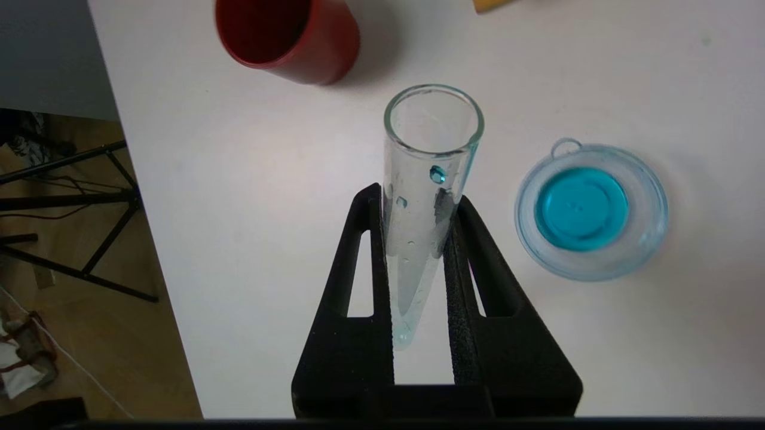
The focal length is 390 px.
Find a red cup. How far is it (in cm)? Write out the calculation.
Pixel: (266, 27)
Opposite edges: (222, 42), (358, 42)
Span in pixels = 358 - 222 = 136 px
Real span: about 10.7 cm
Depth = focal length * real span / span in pixels = 390 * 10.7 / 136 = 30.7 cm
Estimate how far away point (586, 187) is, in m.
0.28
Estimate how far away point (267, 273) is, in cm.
38.8
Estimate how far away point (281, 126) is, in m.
0.37
